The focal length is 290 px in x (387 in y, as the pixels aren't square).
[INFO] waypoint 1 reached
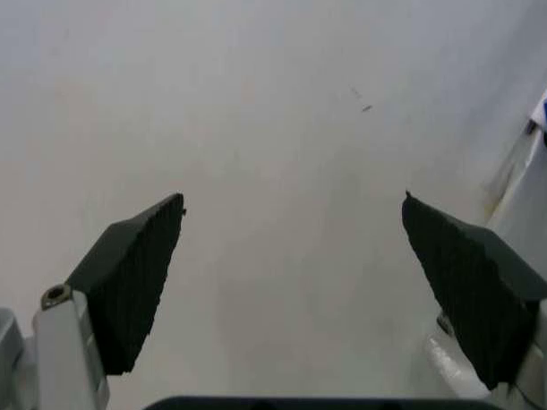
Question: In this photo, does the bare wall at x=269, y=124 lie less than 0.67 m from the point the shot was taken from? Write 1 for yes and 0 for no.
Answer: 1

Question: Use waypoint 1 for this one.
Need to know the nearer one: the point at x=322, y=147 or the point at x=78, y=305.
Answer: The point at x=78, y=305.

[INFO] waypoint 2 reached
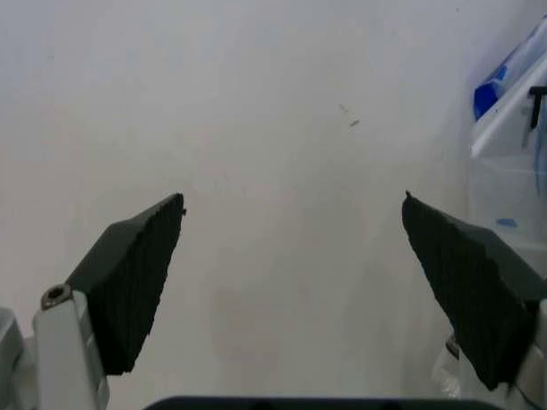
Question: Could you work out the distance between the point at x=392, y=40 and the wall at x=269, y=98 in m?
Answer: 0.152 m.

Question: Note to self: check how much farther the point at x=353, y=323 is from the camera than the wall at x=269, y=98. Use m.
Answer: 0.062 m.

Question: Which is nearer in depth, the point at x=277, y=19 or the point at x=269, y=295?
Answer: The point at x=277, y=19.

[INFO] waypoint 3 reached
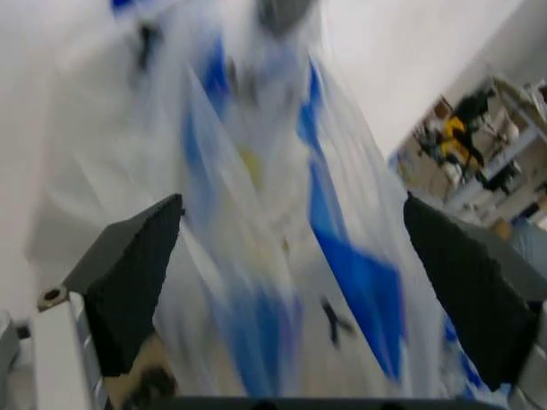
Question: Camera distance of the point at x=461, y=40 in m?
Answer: 0.521 m.

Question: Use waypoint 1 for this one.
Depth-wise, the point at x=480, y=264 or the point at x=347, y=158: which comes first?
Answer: The point at x=480, y=264.

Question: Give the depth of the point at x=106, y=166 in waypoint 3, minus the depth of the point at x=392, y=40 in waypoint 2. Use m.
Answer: -0.095 m.

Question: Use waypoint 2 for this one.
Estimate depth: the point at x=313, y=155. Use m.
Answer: 0.361 m.

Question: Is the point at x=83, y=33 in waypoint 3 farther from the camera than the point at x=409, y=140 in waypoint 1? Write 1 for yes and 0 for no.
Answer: 0

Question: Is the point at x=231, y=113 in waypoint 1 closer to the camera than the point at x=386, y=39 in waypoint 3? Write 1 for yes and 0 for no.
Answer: 1

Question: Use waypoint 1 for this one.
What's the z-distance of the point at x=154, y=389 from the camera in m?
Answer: 0.427 m.

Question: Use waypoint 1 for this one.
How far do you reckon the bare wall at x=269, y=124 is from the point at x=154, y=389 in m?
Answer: 0.337 m.

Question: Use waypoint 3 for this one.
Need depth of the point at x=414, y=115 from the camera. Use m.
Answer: 0.615 m.

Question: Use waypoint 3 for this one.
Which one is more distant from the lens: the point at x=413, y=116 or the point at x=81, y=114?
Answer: The point at x=413, y=116.

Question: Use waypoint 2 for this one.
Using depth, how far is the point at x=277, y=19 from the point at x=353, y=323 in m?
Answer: 0.312 m.

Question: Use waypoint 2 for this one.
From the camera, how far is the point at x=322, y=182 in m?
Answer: 0.368 m.

